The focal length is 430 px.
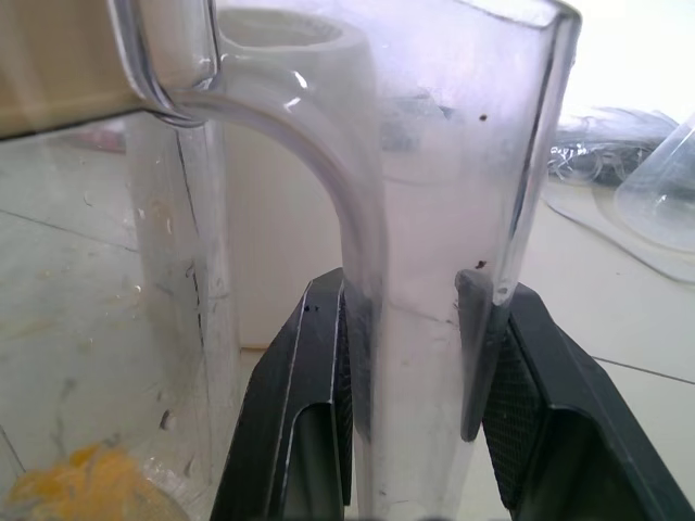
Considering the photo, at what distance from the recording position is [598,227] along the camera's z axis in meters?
0.395

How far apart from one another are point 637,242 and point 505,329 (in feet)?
1.294

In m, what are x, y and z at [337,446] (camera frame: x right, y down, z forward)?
(-0.001, 0.028, 0.064)

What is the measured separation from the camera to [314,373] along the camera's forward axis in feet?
0.208

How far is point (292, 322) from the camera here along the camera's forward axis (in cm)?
7.1

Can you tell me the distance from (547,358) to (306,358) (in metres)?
0.037

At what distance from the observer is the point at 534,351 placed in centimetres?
6.5

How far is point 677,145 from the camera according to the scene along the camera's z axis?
1.260 feet

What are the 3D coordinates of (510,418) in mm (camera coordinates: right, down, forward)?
(26, 25, 67)

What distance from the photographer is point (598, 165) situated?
1.416 ft

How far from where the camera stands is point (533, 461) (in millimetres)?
62

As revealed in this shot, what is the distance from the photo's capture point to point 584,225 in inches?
15.62

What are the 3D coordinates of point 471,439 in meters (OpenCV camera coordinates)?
(0.023, 0.033, 0.077)

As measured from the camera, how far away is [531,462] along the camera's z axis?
63mm
